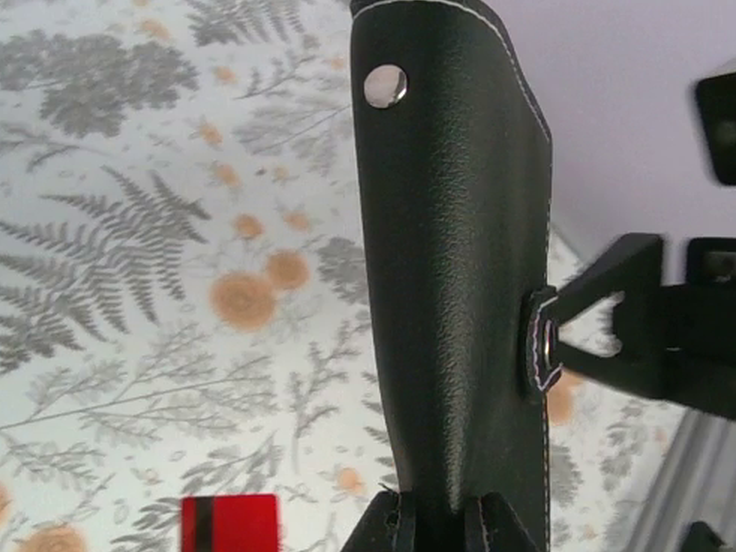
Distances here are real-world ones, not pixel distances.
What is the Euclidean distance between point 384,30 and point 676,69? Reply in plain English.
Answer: Around 53.0 centimetres, point to point.
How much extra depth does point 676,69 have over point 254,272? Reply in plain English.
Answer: 10.1 centimetres, approximately.
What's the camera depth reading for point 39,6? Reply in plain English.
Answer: Close to 46.5 centimetres.
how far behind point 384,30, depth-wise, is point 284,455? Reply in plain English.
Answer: 28.5 centimetres, approximately.
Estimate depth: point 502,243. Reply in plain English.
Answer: About 10.2 centimetres.
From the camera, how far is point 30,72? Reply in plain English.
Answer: Looks like 43.7 centimetres.
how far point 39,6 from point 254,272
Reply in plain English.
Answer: It comes to 23.4 centimetres.
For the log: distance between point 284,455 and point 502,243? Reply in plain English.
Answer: Roughly 31.4 centimetres in a straight line.
